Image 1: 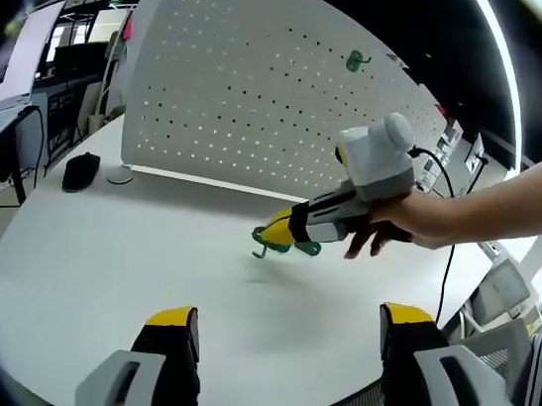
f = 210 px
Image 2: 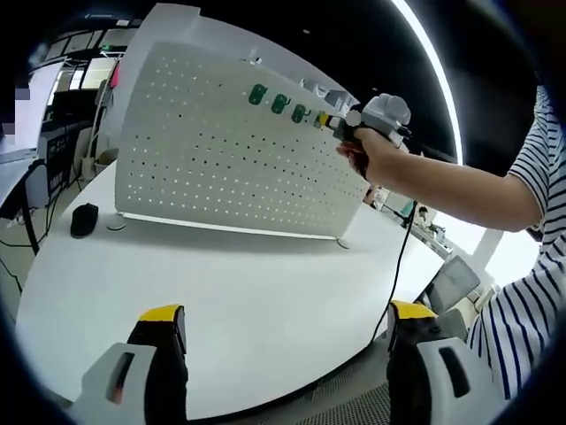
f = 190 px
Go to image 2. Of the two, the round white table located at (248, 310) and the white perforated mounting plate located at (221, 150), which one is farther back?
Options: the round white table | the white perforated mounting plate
the white perforated mounting plate
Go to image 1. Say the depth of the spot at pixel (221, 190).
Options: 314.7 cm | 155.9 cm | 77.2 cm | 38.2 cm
38.2 cm
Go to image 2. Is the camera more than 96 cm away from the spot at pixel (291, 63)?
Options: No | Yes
Yes
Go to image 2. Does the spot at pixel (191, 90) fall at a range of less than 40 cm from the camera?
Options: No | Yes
Yes
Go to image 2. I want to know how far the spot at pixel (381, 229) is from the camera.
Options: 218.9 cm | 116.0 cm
116.0 cm
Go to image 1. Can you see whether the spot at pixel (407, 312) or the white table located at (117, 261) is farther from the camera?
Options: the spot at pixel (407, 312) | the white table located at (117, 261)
the white table located at (117, 261)
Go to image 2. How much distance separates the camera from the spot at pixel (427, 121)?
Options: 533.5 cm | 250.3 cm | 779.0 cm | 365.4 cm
250.3 cm
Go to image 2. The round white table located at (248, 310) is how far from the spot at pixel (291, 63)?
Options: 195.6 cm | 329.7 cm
329.7 cm
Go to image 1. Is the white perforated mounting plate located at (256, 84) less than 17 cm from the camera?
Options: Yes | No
No
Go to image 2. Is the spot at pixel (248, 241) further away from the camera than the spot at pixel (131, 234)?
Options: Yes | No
Yes
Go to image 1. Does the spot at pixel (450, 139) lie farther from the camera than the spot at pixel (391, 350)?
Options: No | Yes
Yes
